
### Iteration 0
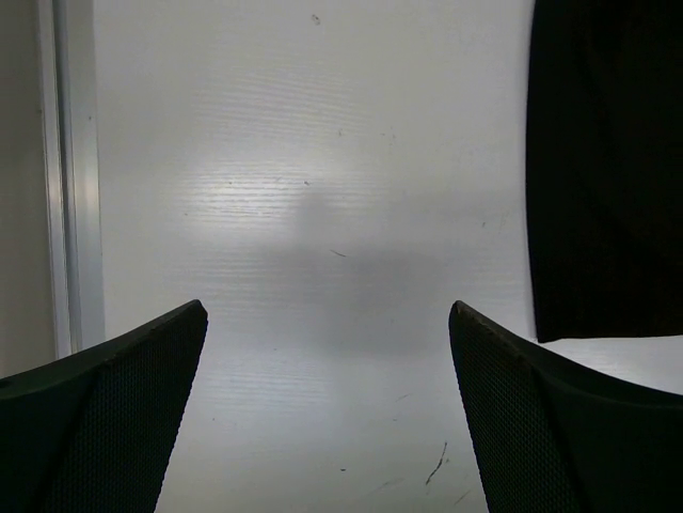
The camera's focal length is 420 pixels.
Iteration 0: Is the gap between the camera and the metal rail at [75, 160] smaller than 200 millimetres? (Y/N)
N.
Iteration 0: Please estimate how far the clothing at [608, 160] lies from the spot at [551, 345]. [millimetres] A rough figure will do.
153 millimetres.

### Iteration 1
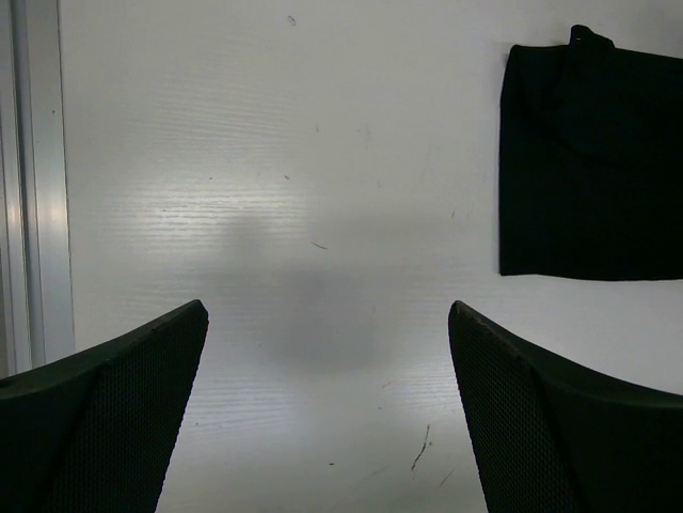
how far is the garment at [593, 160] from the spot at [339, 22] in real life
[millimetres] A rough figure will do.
249 millimetres.
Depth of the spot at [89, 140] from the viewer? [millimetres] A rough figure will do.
284 millimetres.
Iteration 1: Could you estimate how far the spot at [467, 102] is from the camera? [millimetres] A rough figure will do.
344 millimetres.
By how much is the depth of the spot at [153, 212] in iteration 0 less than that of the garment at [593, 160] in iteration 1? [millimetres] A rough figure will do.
65 millimetres.
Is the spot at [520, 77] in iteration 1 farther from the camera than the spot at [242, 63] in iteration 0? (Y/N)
Y.
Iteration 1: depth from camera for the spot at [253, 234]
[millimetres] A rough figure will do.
313 millimetres.
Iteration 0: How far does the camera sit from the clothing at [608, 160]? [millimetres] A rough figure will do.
324 millimetres.
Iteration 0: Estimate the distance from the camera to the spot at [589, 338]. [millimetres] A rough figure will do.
343 millimetres.
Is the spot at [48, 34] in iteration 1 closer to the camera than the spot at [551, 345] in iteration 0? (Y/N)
Y.
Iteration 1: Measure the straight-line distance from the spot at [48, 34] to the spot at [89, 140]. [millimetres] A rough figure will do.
72 millimetres.
